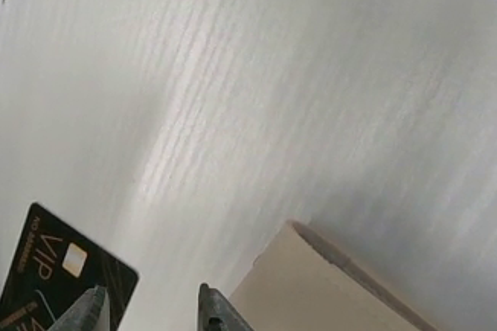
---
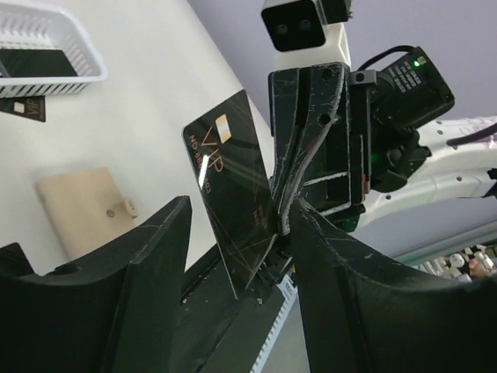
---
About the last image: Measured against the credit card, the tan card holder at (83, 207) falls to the left in the image.
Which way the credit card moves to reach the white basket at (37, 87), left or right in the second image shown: left.
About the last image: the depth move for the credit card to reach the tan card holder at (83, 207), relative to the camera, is farther
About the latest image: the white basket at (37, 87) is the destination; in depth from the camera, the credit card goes farther
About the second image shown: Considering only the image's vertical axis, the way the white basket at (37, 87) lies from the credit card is up.
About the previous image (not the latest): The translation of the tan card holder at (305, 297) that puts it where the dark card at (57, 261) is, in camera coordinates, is 8 centimeters to the left, 1 centimeter up and 6 centimeters forward.
